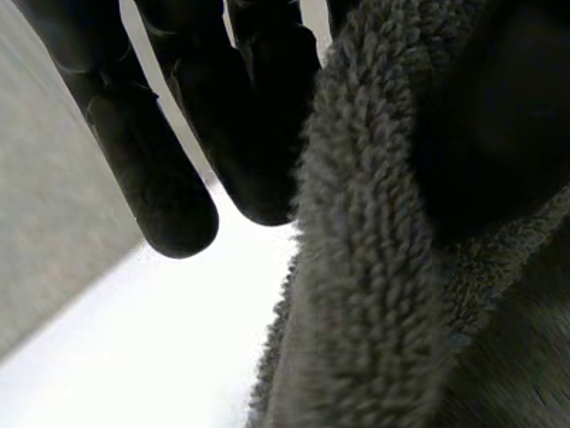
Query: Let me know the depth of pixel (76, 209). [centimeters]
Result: 53.8
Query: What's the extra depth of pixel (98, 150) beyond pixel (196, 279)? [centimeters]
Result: 12.5
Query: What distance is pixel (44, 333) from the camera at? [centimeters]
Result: 51.0
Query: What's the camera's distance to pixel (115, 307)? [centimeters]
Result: 46.6
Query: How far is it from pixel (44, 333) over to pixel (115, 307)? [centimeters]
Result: 9.1
